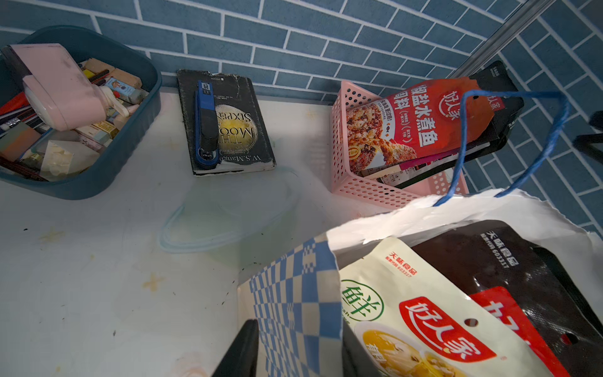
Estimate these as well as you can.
Operator: How far from the camera would you say point (127,137) is?
(A) 5.5 in
(B) 11.8 in
Robot: B
Operator: Does point (326,151) appear deeper in the image than point (542,230)?
(A) Yes
(B) No
Robot: A
Operator: which is nearer, point (505,275) or point (258,51)
(A) point (258,51)
(B) point (505,275)
Robot: B
